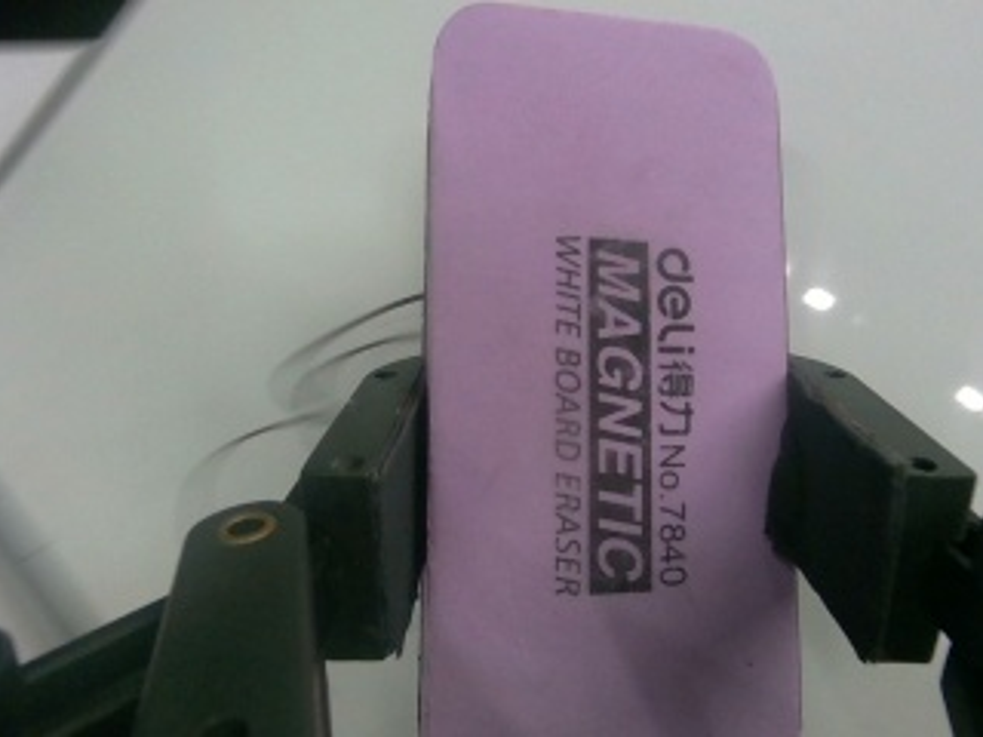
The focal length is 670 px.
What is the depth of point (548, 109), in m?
0.08
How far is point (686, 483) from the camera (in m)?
0.08
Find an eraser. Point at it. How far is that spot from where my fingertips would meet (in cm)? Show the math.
Where the fingertips would meet: pixel (595, 406), depth: about 11.2 cm
Eraser: pixel (609, 594), depth: about 8.1 cm
Forward = object depth - fingertip depth = 8.1 - 11.2 = -3.1 cm
Right of the fingertips: about -0.1 cm
Down from the fingertips: about 2.1 cm
Total distance = sqrt(forward^2 + right^2 + down^2) = sqrt((-3.1)^2 + (-0.1)^2 + 2.1^2) = 3.7 cm
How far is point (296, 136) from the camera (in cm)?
15.1
